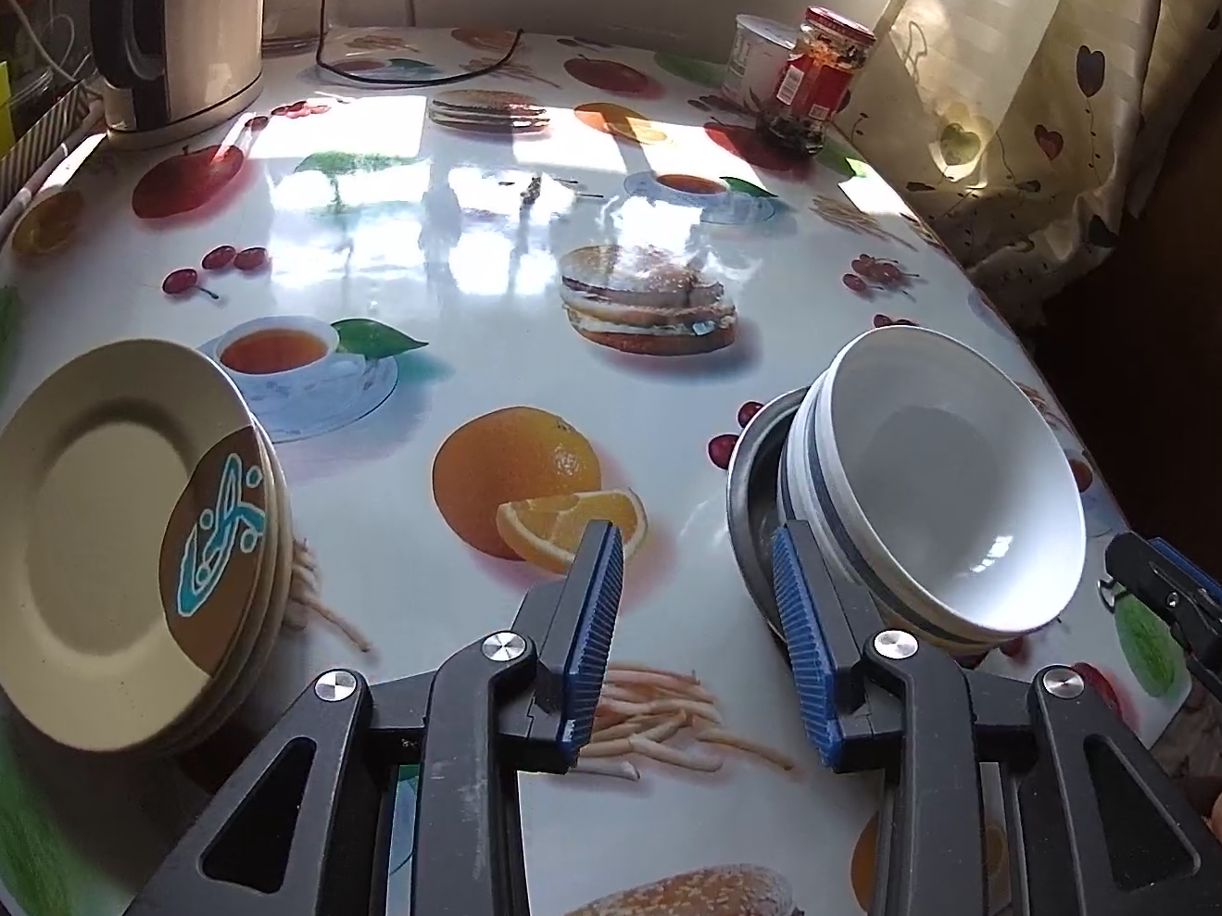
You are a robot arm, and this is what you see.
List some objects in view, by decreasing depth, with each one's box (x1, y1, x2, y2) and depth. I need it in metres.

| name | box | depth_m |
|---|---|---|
| white plastic cup | [720, 14, 798, 112] | 0.458 |
| glass jar | [760, 6, 876, 154] | 0.391 |
| gray metal bowl | [726, 387, 808, 643] | 0.181 |
| white bowl | [778, 381, 996, 657] | 0.152 |
| beige plate | [176, 426, 294, 752] | 0.125 |

